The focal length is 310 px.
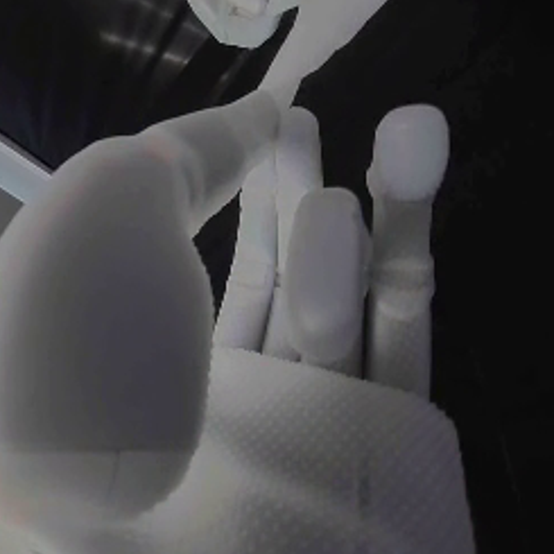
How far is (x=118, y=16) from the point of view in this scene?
768mm

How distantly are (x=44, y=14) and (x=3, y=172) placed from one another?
0.607m

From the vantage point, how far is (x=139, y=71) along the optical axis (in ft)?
3.052

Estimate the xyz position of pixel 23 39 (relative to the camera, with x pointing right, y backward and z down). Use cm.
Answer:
(-90.2, -70.2, -68.1)

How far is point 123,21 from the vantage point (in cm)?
78.5

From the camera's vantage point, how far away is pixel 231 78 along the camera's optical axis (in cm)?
104.7

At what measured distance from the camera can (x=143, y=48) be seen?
87.7 cm

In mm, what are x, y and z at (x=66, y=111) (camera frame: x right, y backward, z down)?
(-842, -958, -525)

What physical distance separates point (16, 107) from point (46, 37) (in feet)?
1.114

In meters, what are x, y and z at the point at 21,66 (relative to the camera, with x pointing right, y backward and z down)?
(-0.963, -0.768, -0.631)

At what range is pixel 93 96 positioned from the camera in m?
0.947

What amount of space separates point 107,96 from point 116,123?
11.3 centimetres

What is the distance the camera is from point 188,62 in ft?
3.171

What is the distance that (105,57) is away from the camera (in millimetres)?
852

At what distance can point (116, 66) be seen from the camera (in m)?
0.890
